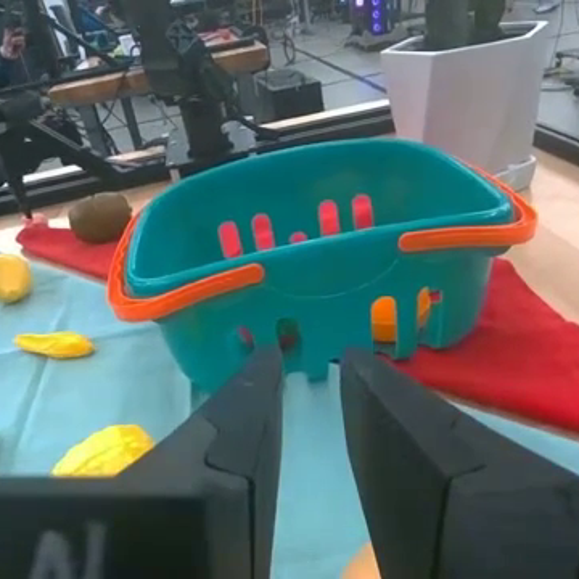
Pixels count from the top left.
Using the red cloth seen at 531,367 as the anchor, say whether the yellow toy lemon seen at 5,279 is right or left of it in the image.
left
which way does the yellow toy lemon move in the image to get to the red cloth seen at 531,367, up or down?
down
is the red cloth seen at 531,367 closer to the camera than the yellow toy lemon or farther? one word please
closer
